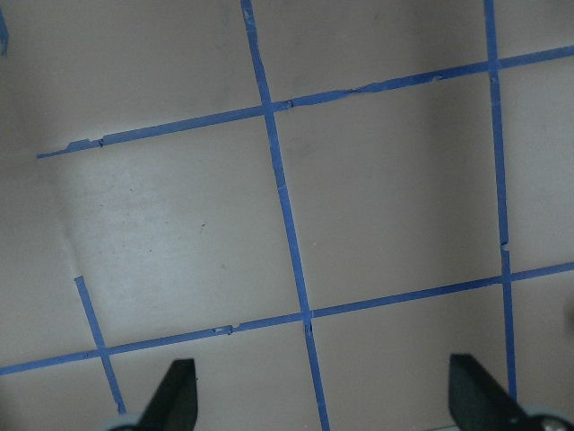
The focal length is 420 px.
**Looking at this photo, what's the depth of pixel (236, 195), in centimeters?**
45.8

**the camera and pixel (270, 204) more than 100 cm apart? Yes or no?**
no

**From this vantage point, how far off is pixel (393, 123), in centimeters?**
44.3

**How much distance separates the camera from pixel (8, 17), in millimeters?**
409

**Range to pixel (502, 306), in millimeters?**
499

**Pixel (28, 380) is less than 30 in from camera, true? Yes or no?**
yes

